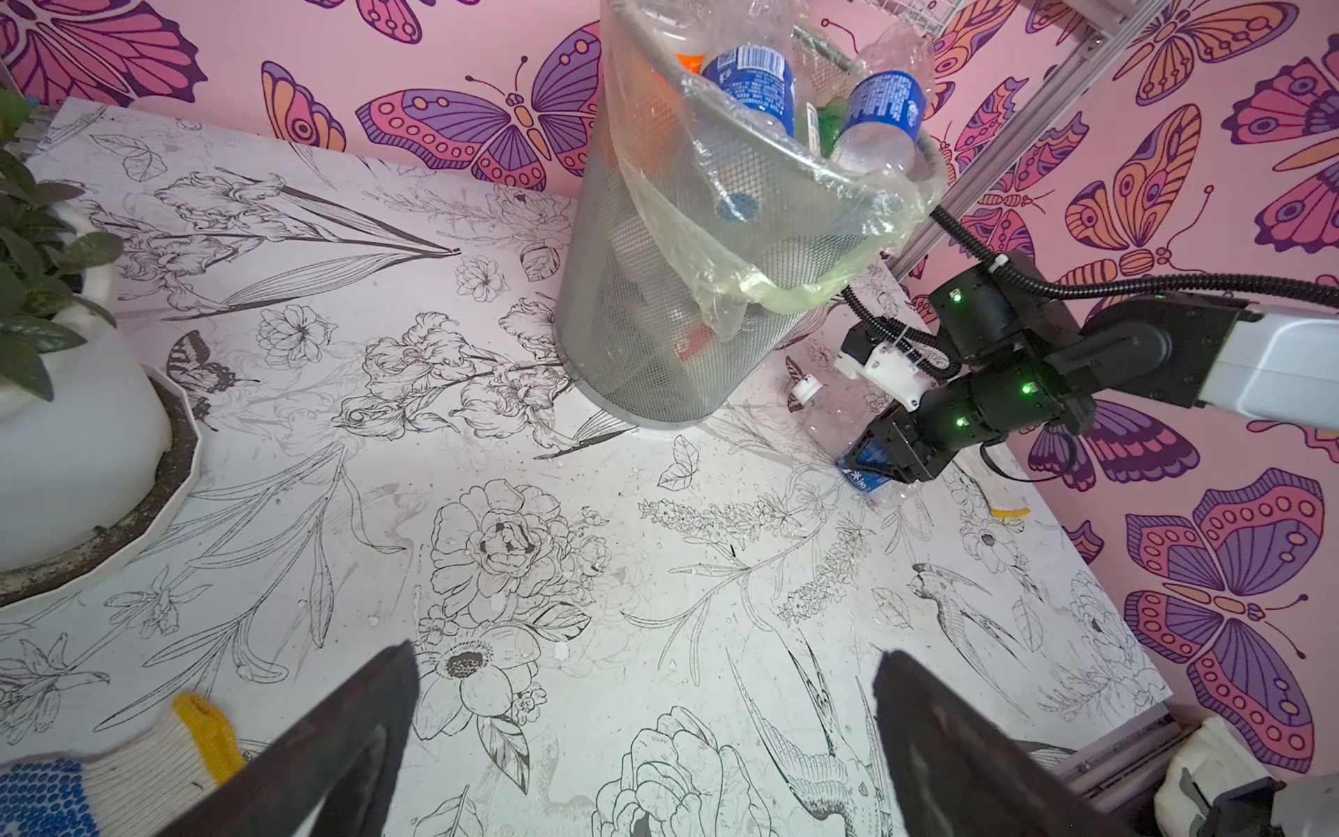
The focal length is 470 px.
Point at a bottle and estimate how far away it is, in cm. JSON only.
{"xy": [895, 68], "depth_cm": 33.7}
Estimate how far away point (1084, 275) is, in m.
0.669
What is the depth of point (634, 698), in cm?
34.5
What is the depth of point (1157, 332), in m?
0.293
